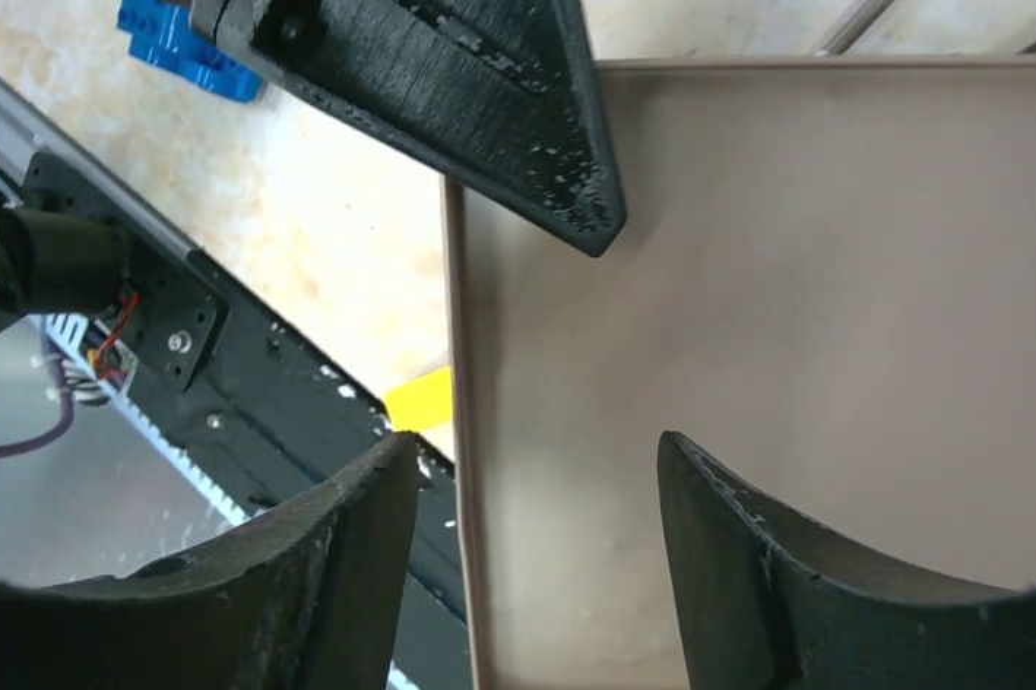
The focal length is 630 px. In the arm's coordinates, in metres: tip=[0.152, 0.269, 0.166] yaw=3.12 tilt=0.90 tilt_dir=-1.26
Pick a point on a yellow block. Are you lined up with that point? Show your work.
Yellow block: at (420, 401)
Spot straight below the gripper: (575, 427)
Gap right in the picture ≈ -0.121 m
Gap up in the picture ≈ -0.009 m, after correcting for the viewing angle (in raw pixels, the point is above the landing spot)
Picture right, in the arm's axes = (cos(yaw), sin(yaw)) = (cos(3.12), sin(3.12)) = (-1.000, 0.022)
Picture up, in the arm's axes = (-sin(yaw), cos(yaw)) = (-0.022, -1.000)
Move = gap right * picture right + gap up * picture up = -0.121 * (-1.000, 0.022) + (-0.009) * (-0.022, -1.000) = (0.121, 0.006) m
Goal = tip + move = (0.152, 0.269) + (0.121, 0.006) = (0.273, 0.275) m
Distance to move = sqrt(0.121^2 + 0.006^2) = 0.121 m
Lined up (within 0.02 m)? 0.121 >= 0.02, so no
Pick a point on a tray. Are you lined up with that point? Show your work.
Tray: at (871, 306)
Spot straight below the gripper: (575, 427)
Gap right in the picture ≈ 0.073 m
Gap up in the picture ≈ 0.034 m
Picture right, in the arm's axes = (cos(yaw), sin(yaw)) = (cos(3.12), sin(3.12)) = (-1.000, 0.022)
Picture up, in the arm's axes = (-sin(yaw), cos(yaw)) = (-0.022, -1.000)
Move = gap right * picture right + gap up * picture up = 0.073 * (-1.000, 0.022) + 0.034 * (-0.022, -1.000) = (-0.074, -0.032) m
Goal = tip + move = (0.152, 0.269) + (-0.074, -0.032) = (0.078, 0.237) m
Distance to move = sqrt((-0.074)^2 + (-0.032)^2) = 0.081 m
Lined up (within 0.02 m)? 0.081 >= 0.02, so no
